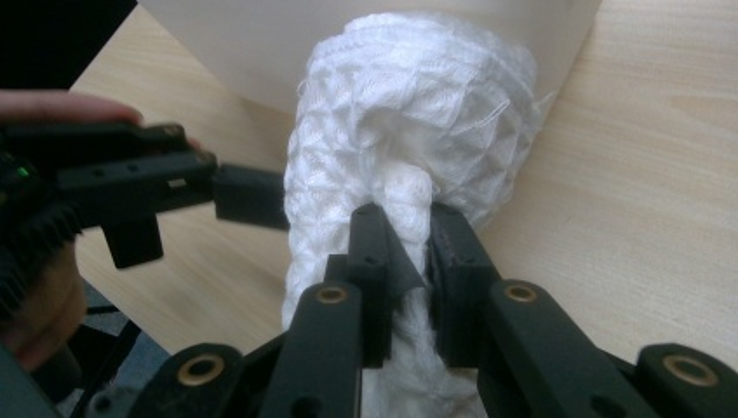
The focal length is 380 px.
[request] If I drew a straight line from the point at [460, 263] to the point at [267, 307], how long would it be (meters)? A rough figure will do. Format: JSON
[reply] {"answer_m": 0.18}
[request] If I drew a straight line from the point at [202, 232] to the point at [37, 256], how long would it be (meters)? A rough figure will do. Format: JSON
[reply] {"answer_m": 0.15}
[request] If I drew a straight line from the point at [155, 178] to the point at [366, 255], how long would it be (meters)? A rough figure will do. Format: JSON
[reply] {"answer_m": 0.11}
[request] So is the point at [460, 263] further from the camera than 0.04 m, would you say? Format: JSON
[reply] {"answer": true}
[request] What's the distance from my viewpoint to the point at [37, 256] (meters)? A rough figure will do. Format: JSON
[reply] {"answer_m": 0.11}
